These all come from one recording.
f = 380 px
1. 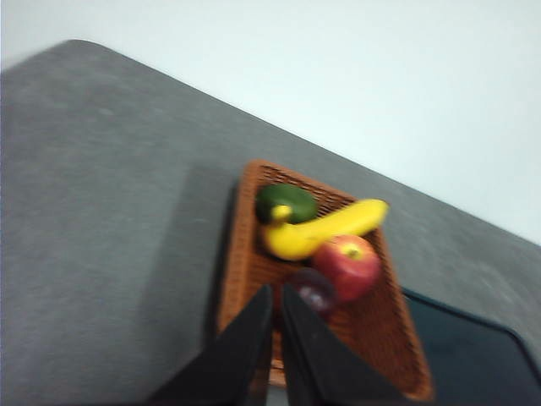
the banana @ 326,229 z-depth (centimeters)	45
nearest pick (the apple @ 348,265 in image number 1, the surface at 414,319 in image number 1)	apple @ 348,265 in image number 1
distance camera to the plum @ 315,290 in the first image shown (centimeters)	34
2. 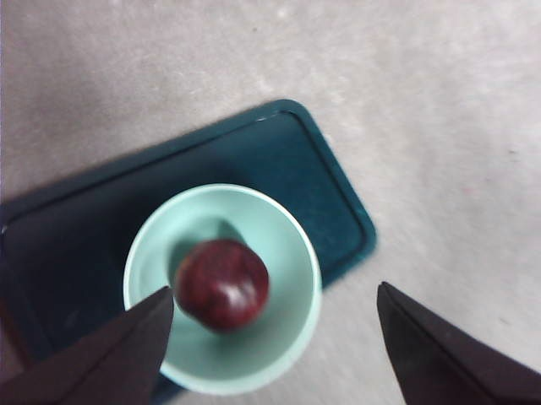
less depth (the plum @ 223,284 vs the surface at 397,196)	plum @ 223,284
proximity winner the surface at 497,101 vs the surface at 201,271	surface at 201,271
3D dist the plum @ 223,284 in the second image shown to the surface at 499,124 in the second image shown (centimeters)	39
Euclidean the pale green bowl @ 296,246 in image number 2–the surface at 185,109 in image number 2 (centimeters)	15
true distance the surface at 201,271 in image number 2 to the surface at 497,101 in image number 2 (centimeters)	42
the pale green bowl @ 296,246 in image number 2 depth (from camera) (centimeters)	27
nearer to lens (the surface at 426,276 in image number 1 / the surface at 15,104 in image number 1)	surface at 15,104 in image number 1
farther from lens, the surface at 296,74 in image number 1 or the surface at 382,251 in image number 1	surface at 296,74 in image number 1
